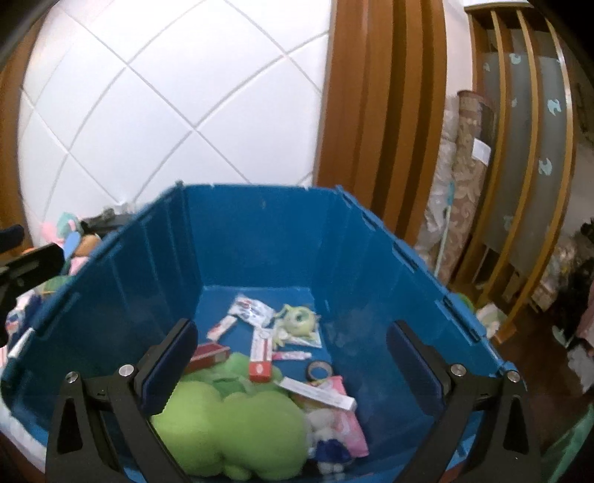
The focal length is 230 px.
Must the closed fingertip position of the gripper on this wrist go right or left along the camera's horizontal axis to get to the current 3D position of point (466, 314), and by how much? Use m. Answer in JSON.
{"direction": "right", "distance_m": 0.163}

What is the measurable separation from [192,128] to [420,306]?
2.683ft

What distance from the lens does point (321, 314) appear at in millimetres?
547

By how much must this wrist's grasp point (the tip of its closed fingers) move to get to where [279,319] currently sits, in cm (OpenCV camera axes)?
(-3.2, 12.5, 41.3)

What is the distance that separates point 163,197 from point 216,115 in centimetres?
45.6

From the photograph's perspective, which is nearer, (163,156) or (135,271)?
(135,271)

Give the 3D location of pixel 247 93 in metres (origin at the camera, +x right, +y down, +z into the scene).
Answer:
(-0.154, -0.546, 0.636)

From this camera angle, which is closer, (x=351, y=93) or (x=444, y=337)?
(x=444, y=337)

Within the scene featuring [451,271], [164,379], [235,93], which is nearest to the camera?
[164,379]

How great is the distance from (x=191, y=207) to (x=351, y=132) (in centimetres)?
55.3

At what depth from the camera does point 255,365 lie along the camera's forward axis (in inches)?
15.40

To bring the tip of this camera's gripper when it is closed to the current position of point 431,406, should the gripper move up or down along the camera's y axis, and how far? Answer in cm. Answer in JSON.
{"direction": "down", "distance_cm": 1.9}

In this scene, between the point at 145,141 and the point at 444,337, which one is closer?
the point at 444,337

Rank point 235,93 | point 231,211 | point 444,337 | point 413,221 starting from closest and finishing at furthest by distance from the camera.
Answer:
point 444,337, point 231,211, point 235,93, point 413,221

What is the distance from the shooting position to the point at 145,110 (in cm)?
57.1

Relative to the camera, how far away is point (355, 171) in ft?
2.369

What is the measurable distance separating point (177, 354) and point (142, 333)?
26.9cm

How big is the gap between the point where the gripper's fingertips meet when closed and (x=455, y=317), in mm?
167

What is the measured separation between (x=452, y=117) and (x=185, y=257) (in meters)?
1.128

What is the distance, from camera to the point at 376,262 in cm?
33.2

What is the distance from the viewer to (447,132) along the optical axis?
0.708 meters

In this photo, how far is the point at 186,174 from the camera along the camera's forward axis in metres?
0.733

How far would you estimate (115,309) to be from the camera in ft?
0.709

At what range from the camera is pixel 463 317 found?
6.41 inches

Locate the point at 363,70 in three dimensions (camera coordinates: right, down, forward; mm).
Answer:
(237, -607, 551)

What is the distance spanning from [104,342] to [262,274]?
0.473 m

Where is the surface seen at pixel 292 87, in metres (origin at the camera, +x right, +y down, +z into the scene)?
(0.002, -0.584, 0.651)
